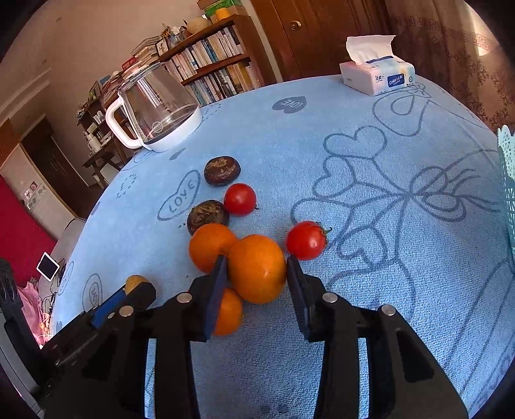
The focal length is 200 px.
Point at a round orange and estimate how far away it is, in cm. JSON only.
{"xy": [256, 265], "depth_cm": 10.5}
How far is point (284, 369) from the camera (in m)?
0.091
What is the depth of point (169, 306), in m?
0.069
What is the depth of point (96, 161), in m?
2.259
